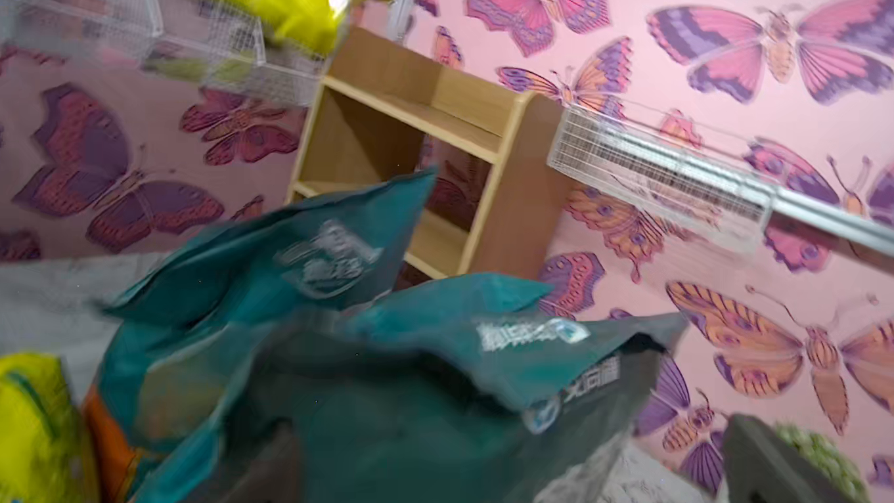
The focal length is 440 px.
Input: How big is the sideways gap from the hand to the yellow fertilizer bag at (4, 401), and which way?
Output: Left 24.3 cm
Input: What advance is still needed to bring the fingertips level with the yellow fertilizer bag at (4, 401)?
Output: 8.3 cm
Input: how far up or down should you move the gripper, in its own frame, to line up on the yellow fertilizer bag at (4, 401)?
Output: Down 8.9 cm
